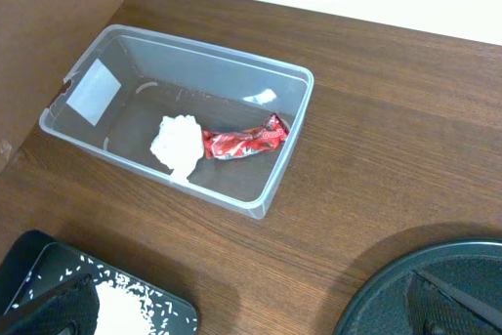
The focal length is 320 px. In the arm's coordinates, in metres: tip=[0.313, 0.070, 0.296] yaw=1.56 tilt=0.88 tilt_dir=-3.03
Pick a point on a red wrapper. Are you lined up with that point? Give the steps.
Red wrapper: pixel (245, 140)
Spot straight below the gripper: (287, 308)
Gap right in the image ≈ -0.049 m
Gap up in the image ≈ 0.209 m
Image right, in the arm's axes = (cos(yaw), sin(yaw)) = (cos(1.56), sin(1.56)) = (0.011, 1.000)
Image up, in the arm's axes = (-sin(yaw), cos(yaw)) = (-1.000, 0.011)
Move = gap right × image right + gap up × image up = -0.049 × (0.011, 1.000) + 0.209 × (-1.000, 0.011) = (-0.210, -0.047) m
New position = tip + move = (0.313, 0.070) + (-0.210, -0.047) = (0.103, 0.023) m
Length of the move = √((-0.210)² + (-0.047)²) = 0.215 m
Lined up (within 0.02 m)? 0.215 ≥ 0.02, so no
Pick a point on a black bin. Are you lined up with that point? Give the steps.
Black bin: pixel (167, 314)
Spot straight below the gripper: (287, 308)
Gap right in the image ≈ -0.145 m
Gap up in the image ≈ -0.010 m
Image right, in the arm's axes = (cos(yaw), sin(yaw)) = (cos(1.56), sin(1.56)) = (0.011, 1.000)
Image up, in the arm's axes = (-sin(yaw), cos(yaw)) = (-1.000, 0.011)
Move = gap right × image right + gap up × image up = -0.145 × (0.011, 1.000) + (-0.010) × (-1.000, 0.011) = (0.008, -0.145) m
New position = tip + move = (0.313, 0.070) + (0.008, -0.145) = (0.321, -0.075) m
Length of the move = √(0.008² + (-0.145)²) = 0.145 m
Lined up (within 0.02 m)? 0.145 ≥ 0.02, so no
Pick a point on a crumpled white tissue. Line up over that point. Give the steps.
Crumpled white tissue: pixel (177, 146)
Spot straight below the gripper: (287, 308)
Gap right in the image ≈ -0.147 m
Gap up in the image ≈ 0.206 m
Image right, in the arm's axes = (cos(yaw), sin(yaw)) = (cos(1.56), sin(1.56)) = (0.011, 1.000)
Image up, in the arm's axes = (-sin(yaw), cos(yaw)) = (-1.000, 0.011)
Move = gap right × image right + gap up × image up = -0.147 × (0.011, 1.000) + 0.206 × (-1.000, 0.011) = (-0.208, -0.145) m
New position = tip + move = (0.313, 0.070) + (-0.208, -0.145) = (0.105, -0.075) m
Length of the move = √((-0.208)² + (-0.145)²) = 0.254 m
Lined up already (within 0.02 m)? 0.254 ≥ 0.02, so no
